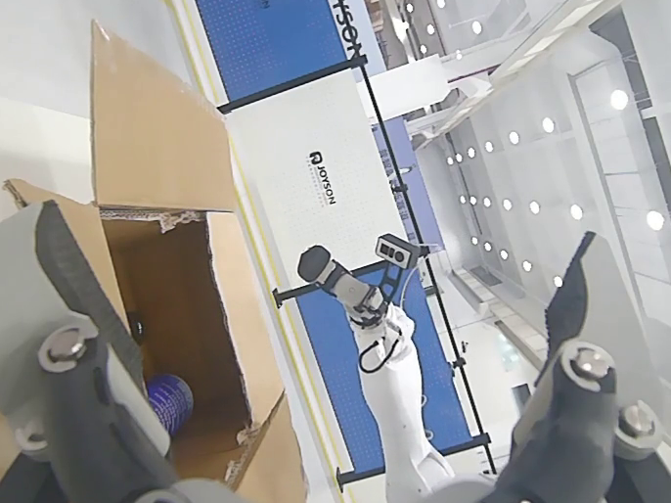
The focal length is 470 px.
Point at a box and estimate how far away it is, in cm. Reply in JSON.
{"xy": [171, 278], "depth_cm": 55.8}
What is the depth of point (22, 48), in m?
1.496
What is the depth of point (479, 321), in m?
6.346
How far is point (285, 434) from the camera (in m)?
0.525
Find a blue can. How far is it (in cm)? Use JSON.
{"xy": [171, 400], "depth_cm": 47.4}
